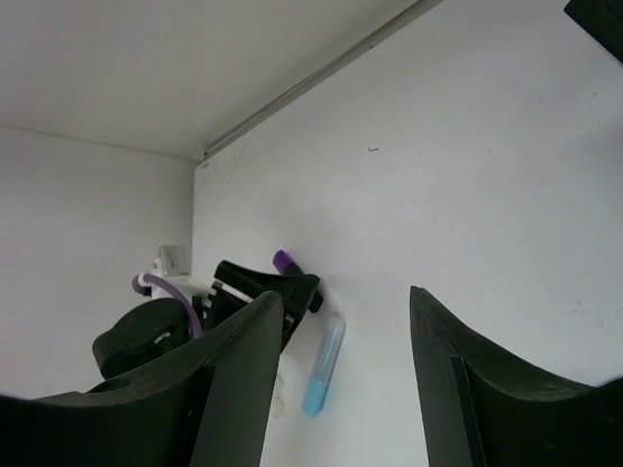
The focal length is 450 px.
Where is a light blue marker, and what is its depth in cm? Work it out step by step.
Pixel: (318, 384)
Edge pixels: (309, 416), (338, 316)
Size in the image = √((338 − 309)² + (416 − 316)²) = 104 px
True size ≈ 11.8 cm
Distance = focal length × true size ÷ size in the image = 450 × 11.8 ÷ 104 = 51.1 cm
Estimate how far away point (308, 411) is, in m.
0.497
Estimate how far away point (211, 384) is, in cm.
7.9
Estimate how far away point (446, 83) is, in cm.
40.9
